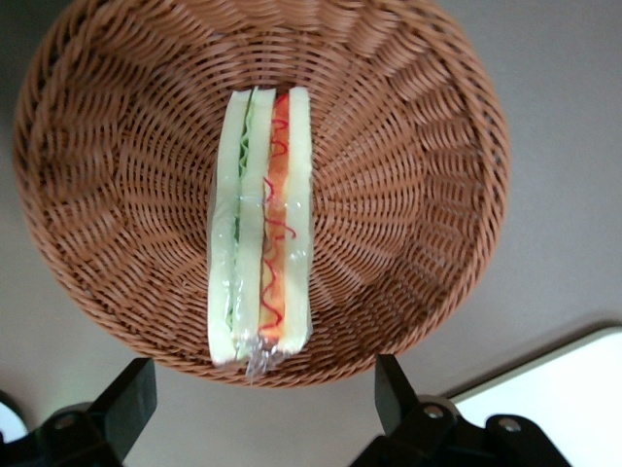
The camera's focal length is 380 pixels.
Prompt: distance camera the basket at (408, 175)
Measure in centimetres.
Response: 26.4 centimetres

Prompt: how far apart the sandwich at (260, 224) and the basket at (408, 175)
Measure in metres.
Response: 0.121 metres

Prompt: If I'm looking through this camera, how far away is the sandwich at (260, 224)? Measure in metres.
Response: 0.197 metres

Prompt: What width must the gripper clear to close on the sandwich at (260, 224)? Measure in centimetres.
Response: 5.4 centimetres

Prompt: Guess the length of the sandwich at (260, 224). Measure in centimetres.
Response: 14.5 centimetres

